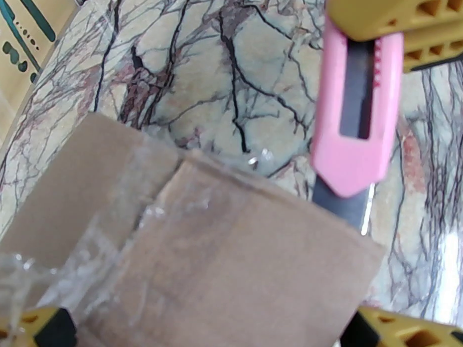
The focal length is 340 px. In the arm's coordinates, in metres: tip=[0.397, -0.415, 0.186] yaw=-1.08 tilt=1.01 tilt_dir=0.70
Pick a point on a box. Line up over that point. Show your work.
Box: at (197, 298)
Spot straight below the gripper: (190, 318)
Offset right in the image ≈ 0.005 m
Offset up in the image ≈ 0.005 m
Image right, in the arm's axes = (cos(yaw), sin(yaw)) = (cos(-1.08), sin(-1.08)) = (0.471, -0.882)
Image up, in the arm's axes = (-sin(yaw), cos(yaw)) = (0.882, 0.471)
Move = offset right × image right + offset up × image up = 0.005 × (0.471, -0.882) + 0.005 × (0.882, 0.471) = (0.007, -0.002) m
Goal = tip + move = (0.397, -0.415) + (0.007, -0.002) = (0.404, -0.417) m
Length of the move = √(0.007² + (-0.002)²) = 0.007 m
Already lined up (within 0.02 m)? 0.007 < 0.02, so yes
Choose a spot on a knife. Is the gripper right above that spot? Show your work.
Knife: at (356, 119)
Spot straight below the gripper: (190, 318)
Offset right in the image ≈ 0.057 m
Offset up in the image ≈ 0.050 m
Image right, in the arm's axes = (cos(yaw), sin(yaw)) = (cos(-1.08), sin(-1.08)) = (0.471, -0.882)
Image up, in the arm's axes = (-sin(yaw), cos(yaw)) = (0.882, 0.471)
Move = offset right × image right + offset up × image up = 0.057 × (0.471, -0.882) + 0.050 × (0.882, 0.471) = (0.071, -0.027) m
Goal = tip + move = (0.397, -0.415) + (0.071, -0.027) = (0.468, -0.442) m
Length of the move = √(0.071² + (-0.027)²) = 0.076 m
Lined up (within 0.02 m)? 0.076 ≥ 0.02, so no
